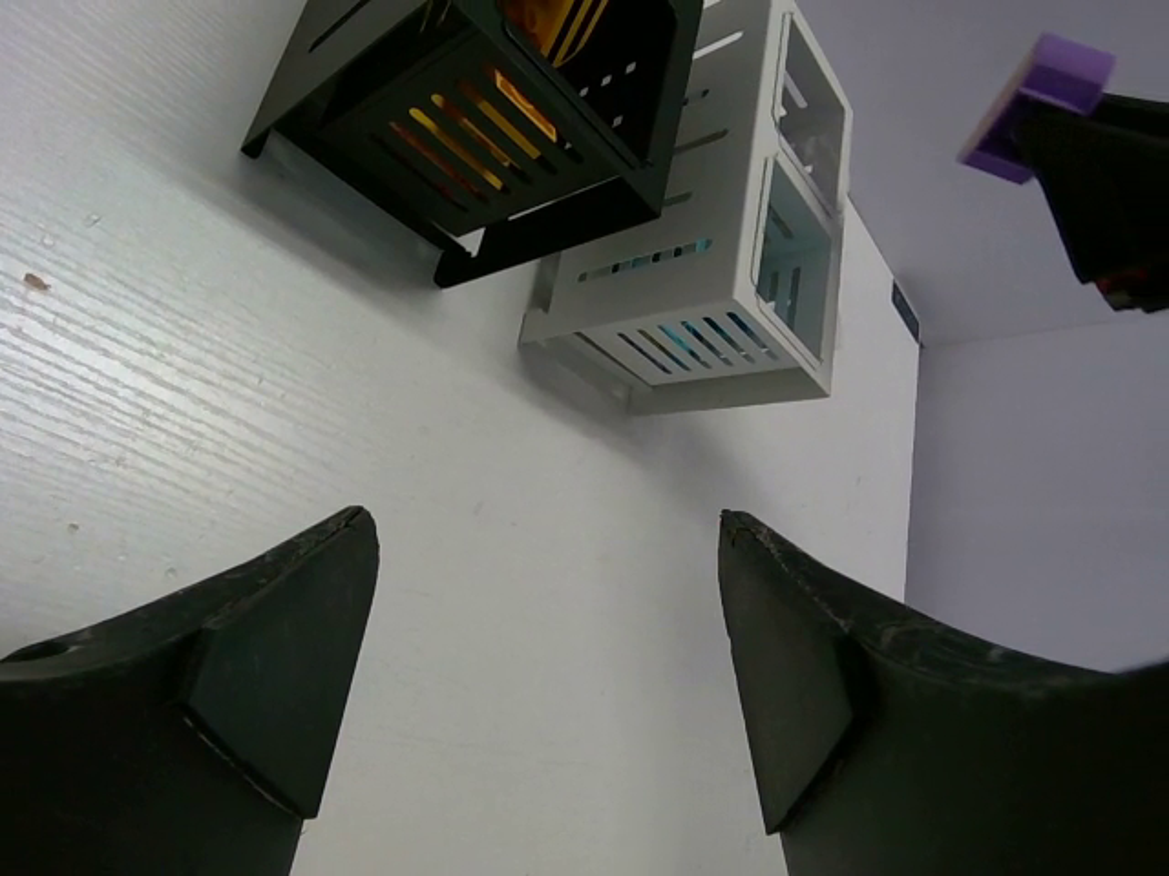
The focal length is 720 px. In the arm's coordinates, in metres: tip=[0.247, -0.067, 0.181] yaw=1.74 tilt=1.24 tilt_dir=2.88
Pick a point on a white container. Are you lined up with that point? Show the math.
White container: pixel (700, 309)
Where the gripper would land if lowered vertically: (194, 536)
Error right in the image ≈ 0.159 m
Error up in the image ≈ 0.102 m
Image right, in the arm's axes = (cos(yaw), sin(yaw)) = (cos(1.74), sin(1.74)) = (-0.168, 0.986)
Image up, in the arm's axes = (-sin(yaw), cos(yaw)) = (-0.986, -0.168)
Move = error right × image right + error up × image up = 0.159 × (-0.168, 0.986) + 0.102 × (-0.986, -0.168) = (-0.127, 0.140) m
Goal = tip + move = (0.247, -0.067) + (-0.127, 0.140) = (0.120, 0.073) m
Distance to move = √((-0.127)² + 0.140²) = 0.189 m
Lined up (within 0.02 m)? 0.189 ≥ 0.02, so no
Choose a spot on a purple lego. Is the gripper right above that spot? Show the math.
Purple lego: pixel (1065, 73)
Where the gripper would land if lowered vertically: (194, 536)
Error right in the image ≈ 0.231 m
Error up in the image ≈ 0.193 m
Image right, in the arm's axes = (cos(yaw), sin(yaw)) = (cos(1.74), sin(1.74)) = (-0.168, 0.986)
Image up, in the arm's axes = (-sin(yaw), cos(yaw)) = (-0.986, -0.168)
Move = error right × image right + error up × image up = 0.231 × (-0.168, 0.986) + 0.193 × (-0.986, -0.168) = (-0.229, 0.195) m
Goal = tip + move = (0.247, -0.067) + (-0.229, 0.195) = (0.018, 0.128) m
Distance to move = √((-0.229)² + 0.195²) = 0.301 m
Lined up (within 0.02 m)? 0.301 ≥ 0.02, so no
